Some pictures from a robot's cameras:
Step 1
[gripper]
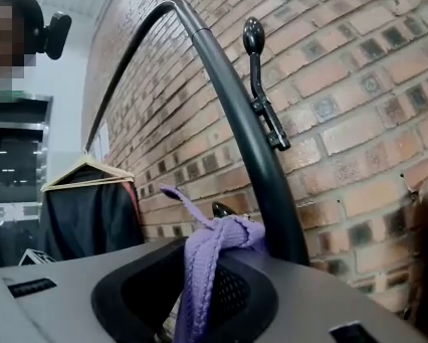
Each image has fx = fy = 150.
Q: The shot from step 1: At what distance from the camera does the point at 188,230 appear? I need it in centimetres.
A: Around 48.9 centimetres.
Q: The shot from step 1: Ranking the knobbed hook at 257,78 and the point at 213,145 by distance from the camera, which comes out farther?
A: The point at 213,145 is the more distant one.
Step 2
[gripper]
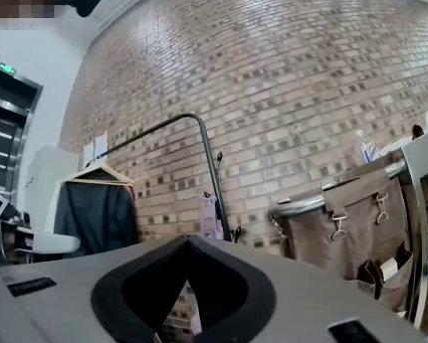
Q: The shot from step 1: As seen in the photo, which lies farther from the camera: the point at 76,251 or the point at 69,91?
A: The point at 69,91 sits farther back.
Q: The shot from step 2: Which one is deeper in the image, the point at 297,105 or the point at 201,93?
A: The point at 201,93 is further away.
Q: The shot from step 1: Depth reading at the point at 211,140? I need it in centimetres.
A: The camera is 41.8 centimetres from the point at 211,140.
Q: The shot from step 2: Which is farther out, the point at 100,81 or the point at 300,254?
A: The point at 100,81 is further.
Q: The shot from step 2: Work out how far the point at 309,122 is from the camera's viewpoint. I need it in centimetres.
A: Looks like 73.8 centimetres.
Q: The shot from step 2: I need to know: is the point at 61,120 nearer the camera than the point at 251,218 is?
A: No
